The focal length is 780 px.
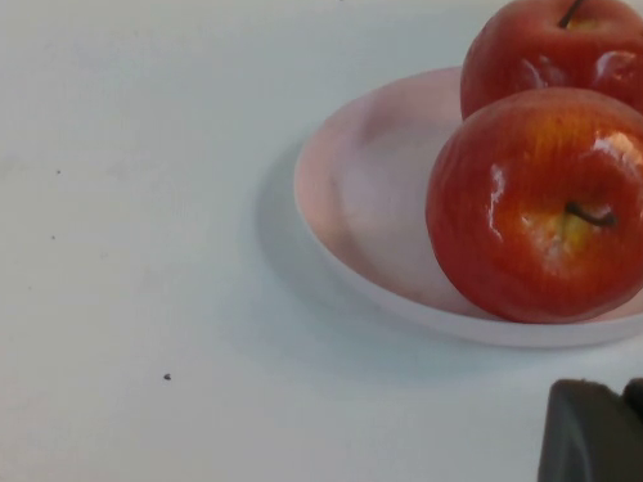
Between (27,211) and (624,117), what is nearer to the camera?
(624,117)

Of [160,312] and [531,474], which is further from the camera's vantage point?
[160,312]

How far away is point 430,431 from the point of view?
255 millimetres

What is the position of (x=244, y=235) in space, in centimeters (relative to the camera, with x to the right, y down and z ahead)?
(-3.3, -0.2, 33.9)

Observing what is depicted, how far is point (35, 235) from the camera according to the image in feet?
1.13

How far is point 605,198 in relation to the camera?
9.67 inches

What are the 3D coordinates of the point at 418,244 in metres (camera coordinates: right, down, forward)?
(0.040, 0.002, 0.326)

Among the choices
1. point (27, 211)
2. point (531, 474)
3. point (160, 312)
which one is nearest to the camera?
point (531, 474)

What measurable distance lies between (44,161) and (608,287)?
27.6 cm

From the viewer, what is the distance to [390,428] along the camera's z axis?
0.26 m

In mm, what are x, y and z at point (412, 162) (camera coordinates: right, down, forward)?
(43, -37, 371)

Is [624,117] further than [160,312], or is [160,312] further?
[160,312]

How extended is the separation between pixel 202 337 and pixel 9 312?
0.08 metres

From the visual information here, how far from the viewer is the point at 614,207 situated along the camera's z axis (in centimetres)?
24.5

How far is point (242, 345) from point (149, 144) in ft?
0.50

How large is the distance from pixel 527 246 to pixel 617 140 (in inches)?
1.65

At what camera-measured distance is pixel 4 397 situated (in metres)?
0.27

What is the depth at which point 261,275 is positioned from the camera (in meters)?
0.32

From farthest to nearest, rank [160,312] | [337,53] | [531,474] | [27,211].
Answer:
[337,53]
[27,211]
[160,312]
[531,474]

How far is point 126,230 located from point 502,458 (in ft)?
0.62

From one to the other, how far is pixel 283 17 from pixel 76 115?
0.513 feet

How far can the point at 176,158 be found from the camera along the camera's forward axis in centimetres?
38.9

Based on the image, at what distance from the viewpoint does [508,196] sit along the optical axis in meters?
0.25
